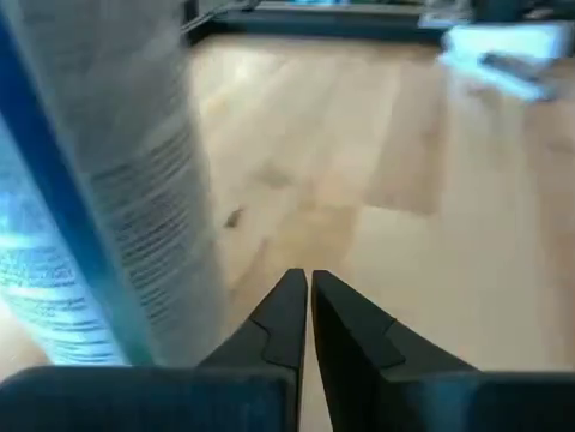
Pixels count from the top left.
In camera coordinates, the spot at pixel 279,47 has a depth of 49.7 centimeters.
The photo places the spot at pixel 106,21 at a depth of 6.3 centimeters.
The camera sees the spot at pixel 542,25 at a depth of 34.3 centimeters.
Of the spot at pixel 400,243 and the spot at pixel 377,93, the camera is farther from the spot at pixel 377,93.
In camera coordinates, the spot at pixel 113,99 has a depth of 6.9 centimeters.
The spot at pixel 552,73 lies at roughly 39.9 centimeters from the camera.
